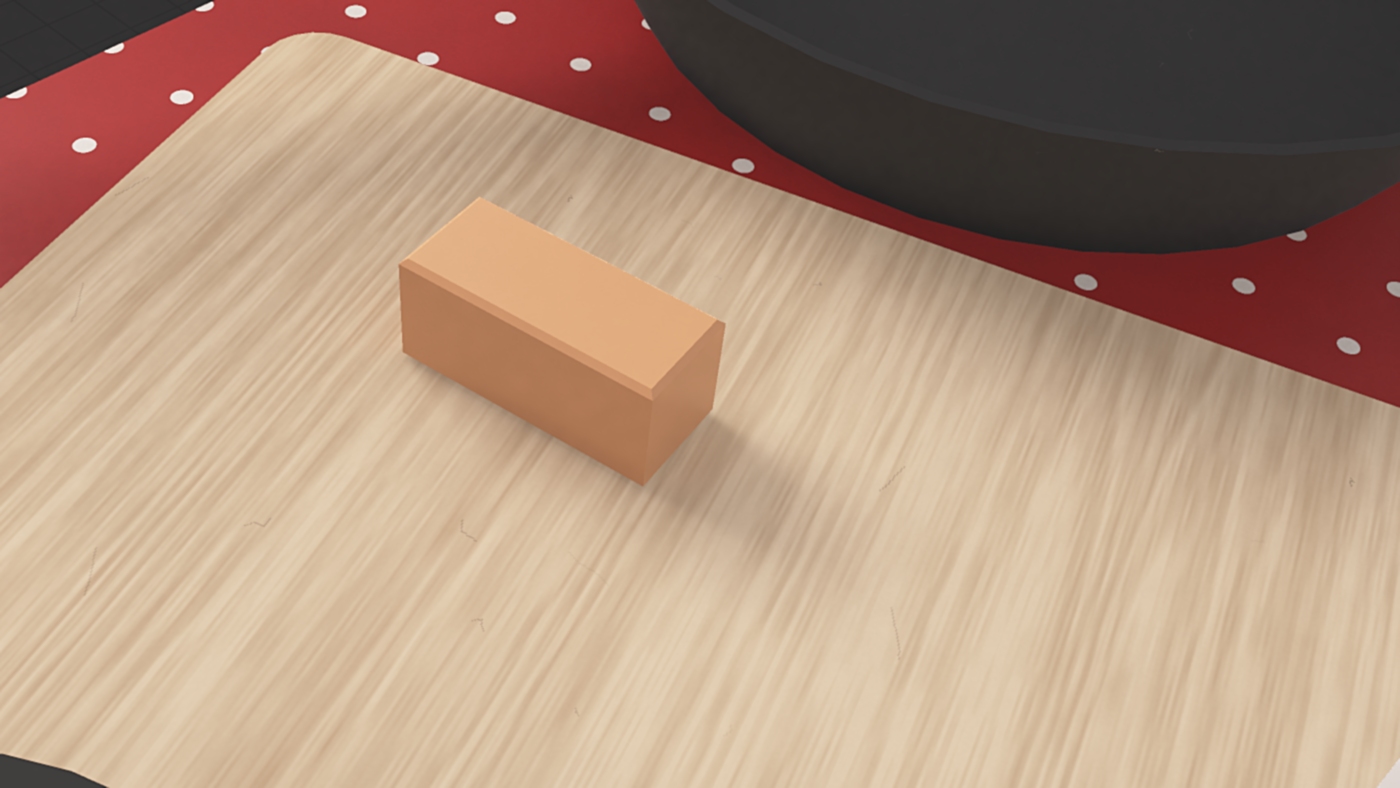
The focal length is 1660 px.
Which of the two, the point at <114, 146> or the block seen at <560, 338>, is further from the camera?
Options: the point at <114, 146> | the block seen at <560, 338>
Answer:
the point at <114, 146>
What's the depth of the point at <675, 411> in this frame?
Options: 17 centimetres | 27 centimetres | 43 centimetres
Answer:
27 centimetres
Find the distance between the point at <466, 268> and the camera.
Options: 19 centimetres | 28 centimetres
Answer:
28 centimetres
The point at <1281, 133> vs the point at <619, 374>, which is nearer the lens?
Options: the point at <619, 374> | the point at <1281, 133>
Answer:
the point at <619, 374>
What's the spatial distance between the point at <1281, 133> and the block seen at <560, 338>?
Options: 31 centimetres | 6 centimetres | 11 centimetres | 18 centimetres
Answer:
18 centimetres
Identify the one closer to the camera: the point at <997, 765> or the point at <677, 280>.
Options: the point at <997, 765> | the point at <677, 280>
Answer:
the point at <997, 765>
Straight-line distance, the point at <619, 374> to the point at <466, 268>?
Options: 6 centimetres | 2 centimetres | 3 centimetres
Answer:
3 centimetres
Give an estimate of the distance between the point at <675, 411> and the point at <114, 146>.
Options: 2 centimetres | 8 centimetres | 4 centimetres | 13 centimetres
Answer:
13 centimetres
